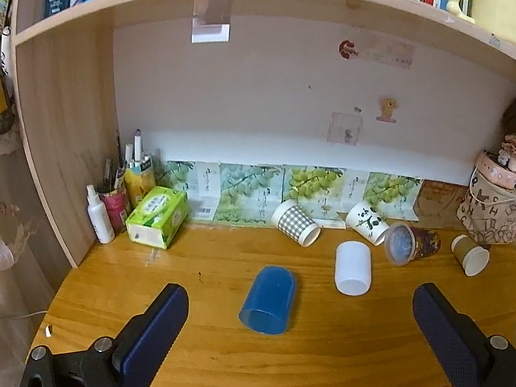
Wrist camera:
Going straight from the desk near (x=297, y=376) to the white cup near (x=352, y=268) covers 19.8 cm.
Relative to the camera, the blue cup near (x=268, y=300) sits at a depth of 36.4 cm.
The depth at the white cup near (x=352, y=268) is 43.7 cm.
The real width of the blue cup near (x=268, y=300) is roughly 7.0 cm.
The camera sees the desk near (x=297, y=376) at a depth of 32.2 cm.
